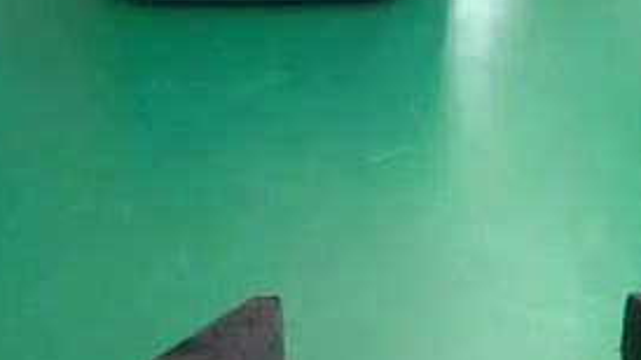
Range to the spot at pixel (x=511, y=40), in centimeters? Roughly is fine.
about 29 cm
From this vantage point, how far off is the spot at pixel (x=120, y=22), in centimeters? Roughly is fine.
about 31 cm
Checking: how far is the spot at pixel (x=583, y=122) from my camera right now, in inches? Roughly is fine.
about 10 in
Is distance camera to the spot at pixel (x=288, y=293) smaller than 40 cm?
yes
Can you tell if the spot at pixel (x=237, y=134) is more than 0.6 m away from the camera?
no
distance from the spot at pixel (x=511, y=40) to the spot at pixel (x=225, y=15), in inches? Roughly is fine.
about 4 in
